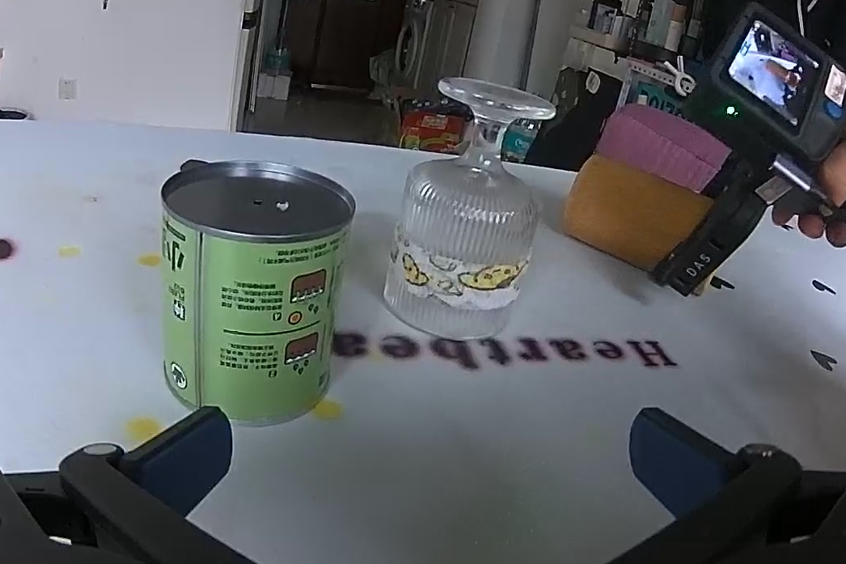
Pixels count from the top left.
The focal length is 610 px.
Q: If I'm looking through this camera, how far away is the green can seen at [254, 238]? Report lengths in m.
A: 0.189 metres
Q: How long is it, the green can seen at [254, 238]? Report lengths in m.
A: 0.105 metres
